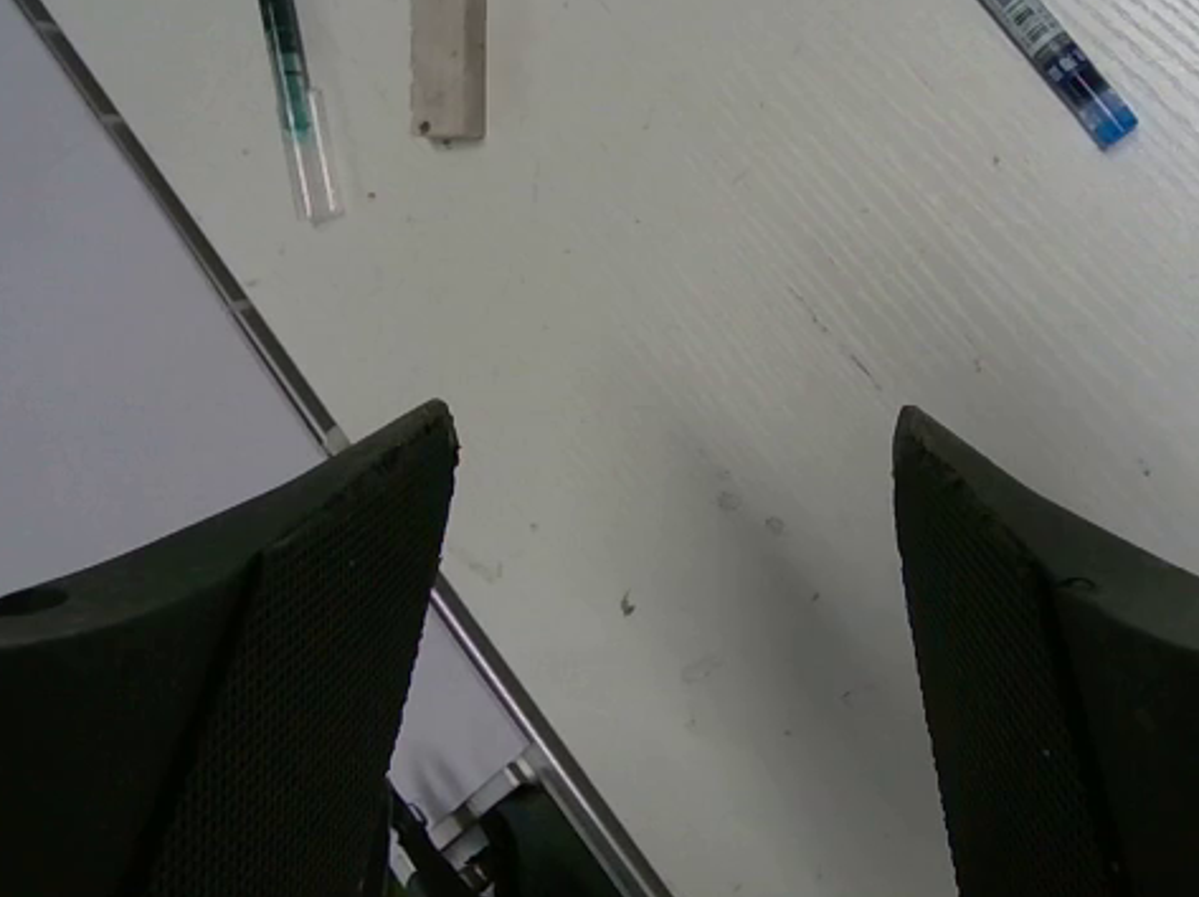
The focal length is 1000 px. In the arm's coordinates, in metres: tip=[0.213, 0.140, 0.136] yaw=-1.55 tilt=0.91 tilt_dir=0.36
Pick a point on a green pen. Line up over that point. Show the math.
Green pen: pixel (282, 13)
Where the gripper would land: (877, 363)
Gap right in the image ≈ -0.204 m
Gap up in the image ≈ 0.109 m
Image right, in the arm's axes = (cos(yaw), sin(yaw)) = (cos(-1.55), sin(-1.55)) = (0.021, -1.000)
Image up, in the arm's axes = (-sin(yaw), cos(yaw)) = (1.000, 0.021)
Move = gap right * image right + gap up * image up = -0.204 * (0.021, -1.000) + 0.109 * (1.000, 0.021) = (0.105, 0.206) m
Target = tip + move = (0.213, 0.140) + (0.105, 0.206) = (0.318, 0.346) m
Distance to move = sqrt(0.105^2 + 0.206^2) = 0.231 m
Lined up before moving (within 0.02 m)? 0.231 >= 0.02, so no
